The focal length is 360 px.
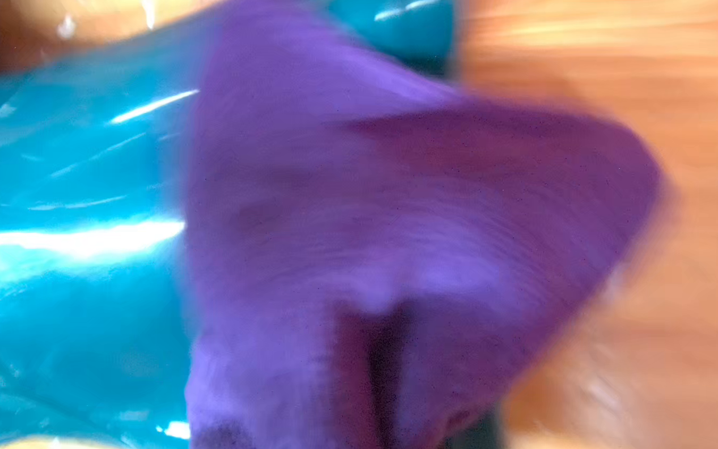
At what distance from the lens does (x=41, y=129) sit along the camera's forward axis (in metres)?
0.166

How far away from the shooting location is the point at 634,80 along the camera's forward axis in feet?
0.326

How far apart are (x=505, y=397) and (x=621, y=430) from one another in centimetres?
3.4

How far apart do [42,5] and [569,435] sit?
29.3 cm

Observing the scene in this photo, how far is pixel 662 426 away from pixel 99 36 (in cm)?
26.5

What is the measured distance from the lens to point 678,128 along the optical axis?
96 millimetres

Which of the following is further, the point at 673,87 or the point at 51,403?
the point at 51,403

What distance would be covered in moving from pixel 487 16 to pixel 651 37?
4.8 cm

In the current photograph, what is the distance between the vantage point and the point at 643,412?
0.345 feet

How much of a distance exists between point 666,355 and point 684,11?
3.71 inches

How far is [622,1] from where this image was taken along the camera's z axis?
0.099 meters

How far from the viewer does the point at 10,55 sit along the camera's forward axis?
19.8cm

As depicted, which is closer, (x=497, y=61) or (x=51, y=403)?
(x=497, y=61)

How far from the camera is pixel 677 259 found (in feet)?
0.325

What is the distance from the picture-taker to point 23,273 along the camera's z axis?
0.154m

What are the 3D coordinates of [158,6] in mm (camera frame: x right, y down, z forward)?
(-89, -91, 162)

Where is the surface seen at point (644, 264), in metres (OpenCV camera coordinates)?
(0.086, 0.011, 0.102)

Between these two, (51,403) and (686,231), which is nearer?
(686,231)

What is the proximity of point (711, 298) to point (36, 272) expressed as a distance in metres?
0.236

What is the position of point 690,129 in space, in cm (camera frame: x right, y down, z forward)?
(9.6, -2.6, 9.5)

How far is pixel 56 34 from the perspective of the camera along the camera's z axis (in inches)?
7.31
